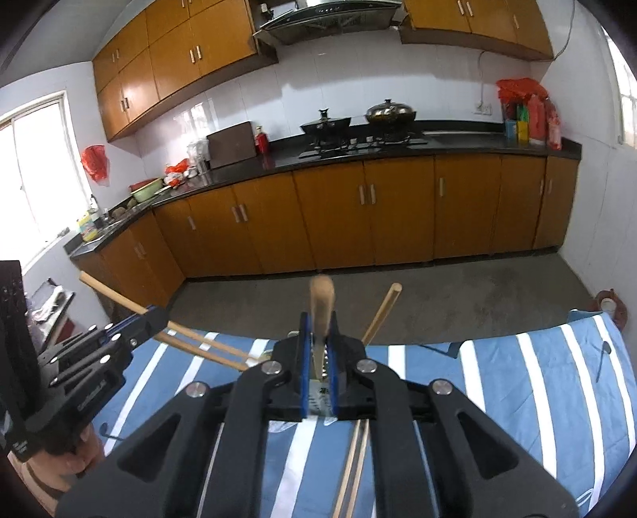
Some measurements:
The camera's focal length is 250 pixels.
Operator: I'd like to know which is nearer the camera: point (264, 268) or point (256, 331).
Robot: point (256, 331)
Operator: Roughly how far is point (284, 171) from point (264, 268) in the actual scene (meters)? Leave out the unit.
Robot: 0.70
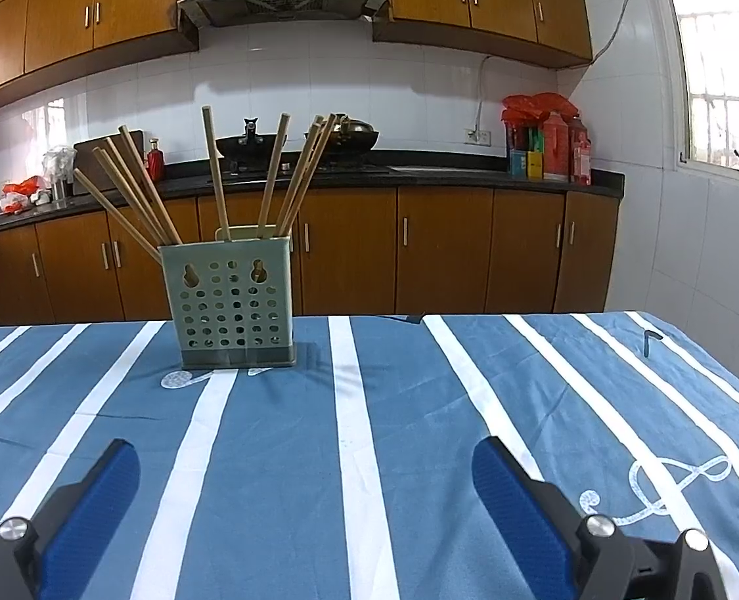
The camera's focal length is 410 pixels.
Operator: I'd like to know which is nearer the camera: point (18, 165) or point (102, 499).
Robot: point (102, 499)
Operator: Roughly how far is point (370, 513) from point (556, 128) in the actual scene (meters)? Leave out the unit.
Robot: 2.01
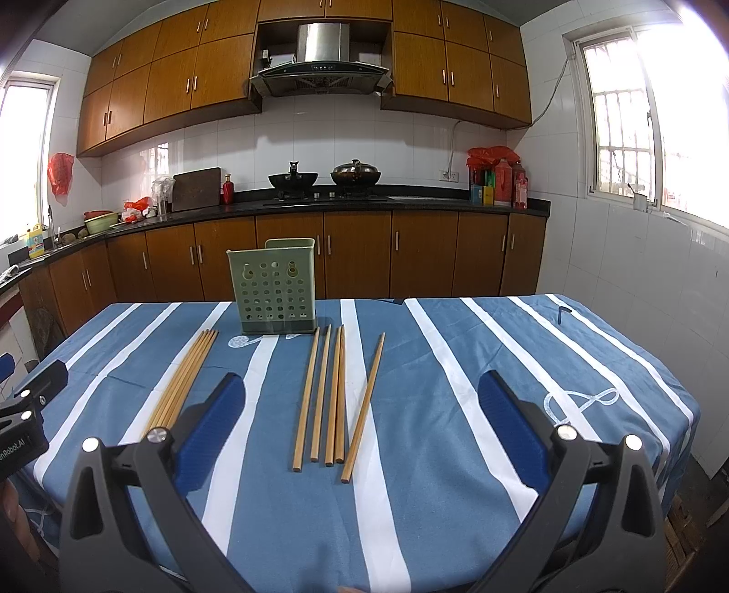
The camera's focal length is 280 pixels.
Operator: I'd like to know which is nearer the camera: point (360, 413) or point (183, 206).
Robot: point (360, 413)
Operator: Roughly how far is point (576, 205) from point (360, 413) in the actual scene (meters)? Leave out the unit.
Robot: 1.89
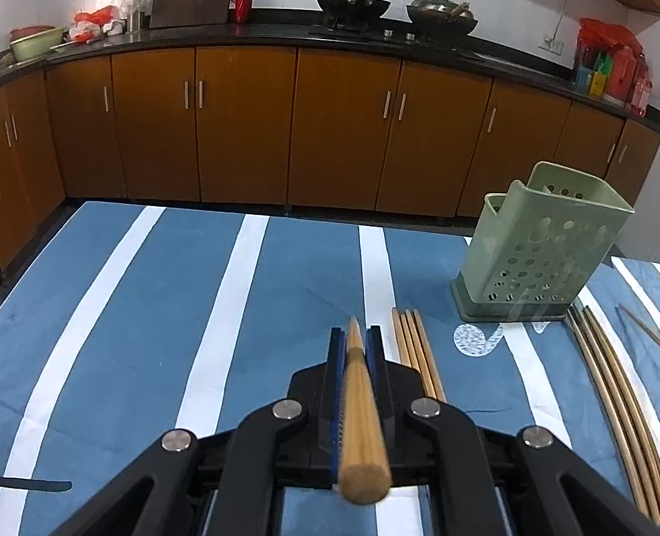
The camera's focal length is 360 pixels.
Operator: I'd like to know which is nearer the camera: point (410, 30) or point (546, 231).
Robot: point (546, 231)
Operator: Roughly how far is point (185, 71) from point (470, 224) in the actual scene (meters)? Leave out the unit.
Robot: 1.43
